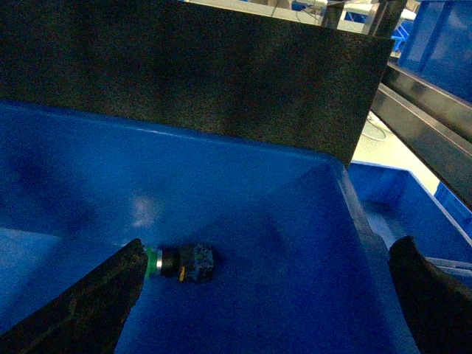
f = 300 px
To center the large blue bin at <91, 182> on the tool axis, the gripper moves 0.18 m left and 0.09 m down.
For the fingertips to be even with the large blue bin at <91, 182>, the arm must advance 0.20 m.
